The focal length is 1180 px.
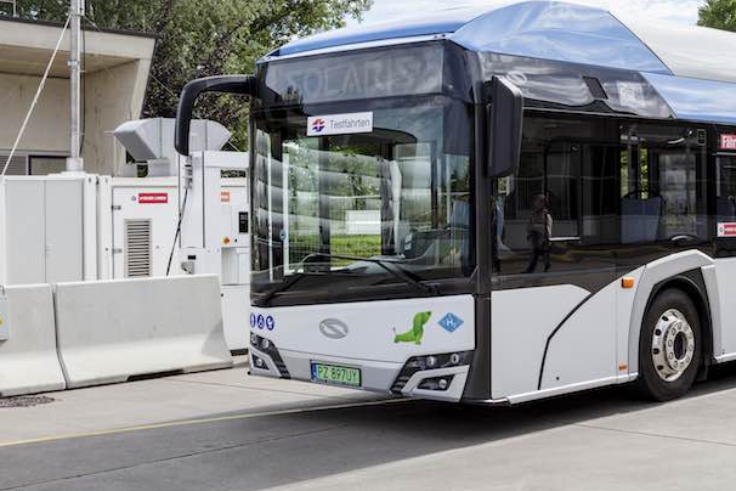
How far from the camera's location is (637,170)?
9818mm

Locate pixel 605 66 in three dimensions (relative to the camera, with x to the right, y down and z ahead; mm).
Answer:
(1988, -1499, 9748)

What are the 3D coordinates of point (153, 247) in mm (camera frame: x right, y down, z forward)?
(-2875, 15, 16235)

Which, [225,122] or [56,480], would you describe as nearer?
[56,480]

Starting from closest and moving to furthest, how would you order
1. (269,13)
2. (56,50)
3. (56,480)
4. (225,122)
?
(56,480)
(56,50)
(225,122)
(269,13)

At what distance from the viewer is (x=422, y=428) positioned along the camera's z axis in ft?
31.6

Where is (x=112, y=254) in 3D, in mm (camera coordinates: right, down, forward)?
(-3359, 110, 15946)

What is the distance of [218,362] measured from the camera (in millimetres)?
13769

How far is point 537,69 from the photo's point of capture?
29.6 feet

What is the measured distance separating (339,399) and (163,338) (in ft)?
9.42

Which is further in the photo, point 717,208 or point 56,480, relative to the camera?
point 717,208

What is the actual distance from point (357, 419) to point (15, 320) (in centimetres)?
405

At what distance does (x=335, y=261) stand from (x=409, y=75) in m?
1.52

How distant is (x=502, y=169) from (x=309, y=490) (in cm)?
246

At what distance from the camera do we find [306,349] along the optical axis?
925 cm

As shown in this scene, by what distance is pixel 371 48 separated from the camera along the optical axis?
8927mm

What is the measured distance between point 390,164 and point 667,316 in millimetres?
3115

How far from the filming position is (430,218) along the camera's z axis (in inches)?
337

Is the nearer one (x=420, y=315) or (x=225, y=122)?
(x=420, y=315)

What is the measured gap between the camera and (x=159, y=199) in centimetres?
1624

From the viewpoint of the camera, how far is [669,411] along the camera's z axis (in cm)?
994

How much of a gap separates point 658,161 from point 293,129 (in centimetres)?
318

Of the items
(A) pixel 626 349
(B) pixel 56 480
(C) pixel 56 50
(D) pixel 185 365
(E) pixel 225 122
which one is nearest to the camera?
(B) pixel 56 480
